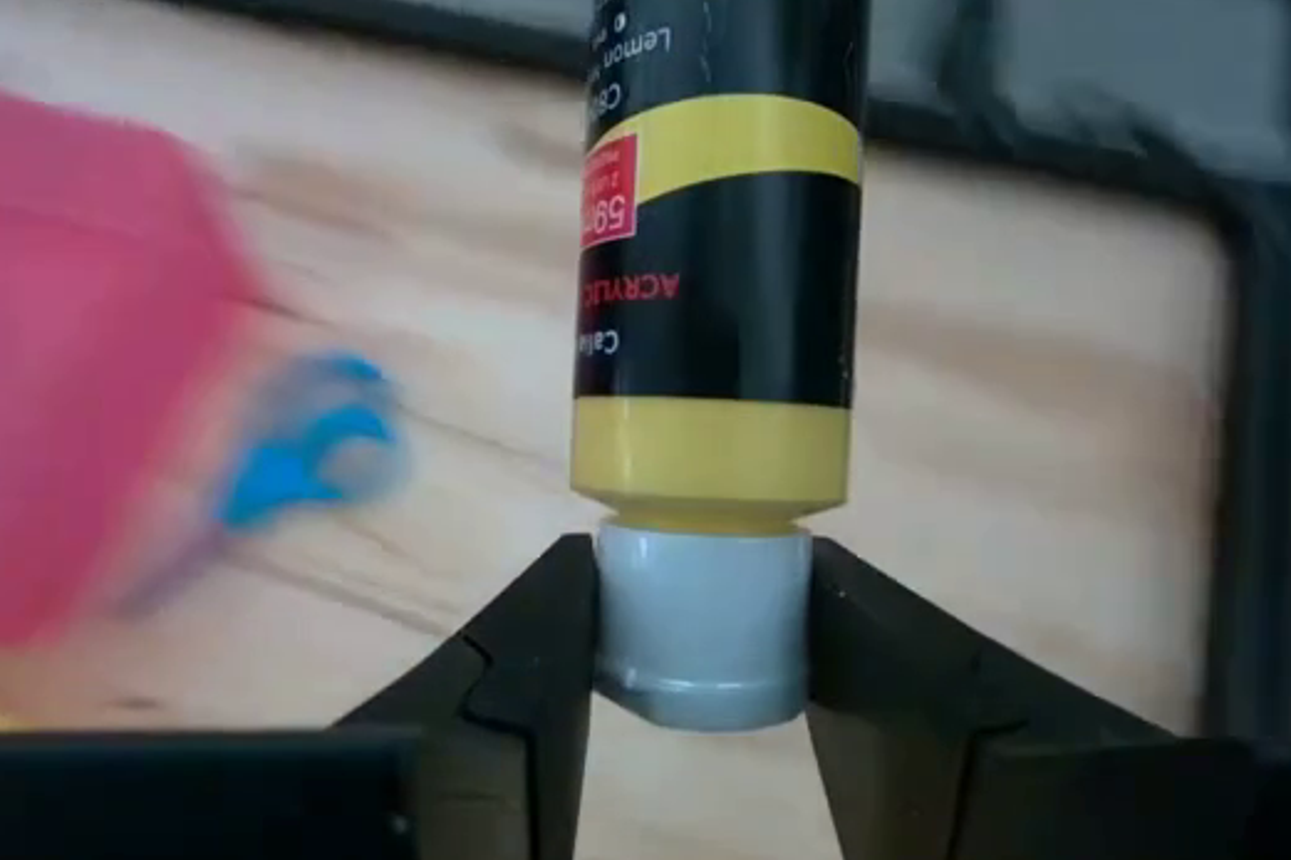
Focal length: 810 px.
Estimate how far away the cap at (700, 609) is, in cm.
8.8
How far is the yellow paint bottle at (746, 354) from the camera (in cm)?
9.2
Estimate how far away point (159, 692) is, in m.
0.27
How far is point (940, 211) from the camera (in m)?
0.33
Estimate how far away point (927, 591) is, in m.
0.27
